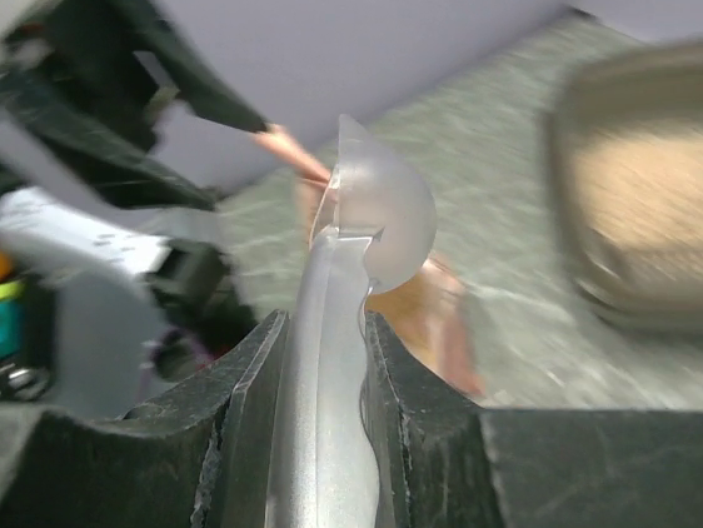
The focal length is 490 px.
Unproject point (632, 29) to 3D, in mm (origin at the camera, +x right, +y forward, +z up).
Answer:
(457, 795, 381)

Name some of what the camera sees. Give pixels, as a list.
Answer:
- clear scoop [379, 208]

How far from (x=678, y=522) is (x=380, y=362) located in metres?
0.073

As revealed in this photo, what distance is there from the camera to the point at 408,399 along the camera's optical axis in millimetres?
81

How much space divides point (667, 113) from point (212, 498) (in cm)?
76.9

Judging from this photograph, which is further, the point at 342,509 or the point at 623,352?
the point at 623,352

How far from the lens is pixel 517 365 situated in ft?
1.682

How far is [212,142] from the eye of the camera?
786mm

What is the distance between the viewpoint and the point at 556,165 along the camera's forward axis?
56.4 centimetres

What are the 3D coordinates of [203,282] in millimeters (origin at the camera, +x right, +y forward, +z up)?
(-161, 531, -20)

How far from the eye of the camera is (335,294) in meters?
0.151

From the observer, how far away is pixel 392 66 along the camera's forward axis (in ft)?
2.716

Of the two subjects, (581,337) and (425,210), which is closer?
(425,210)

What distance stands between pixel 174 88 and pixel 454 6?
2.133ft

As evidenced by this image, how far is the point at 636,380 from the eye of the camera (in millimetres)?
472

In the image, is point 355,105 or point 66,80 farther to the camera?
point 355,105

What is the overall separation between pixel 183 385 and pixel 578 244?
47.7 cm

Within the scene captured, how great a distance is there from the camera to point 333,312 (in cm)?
14.6
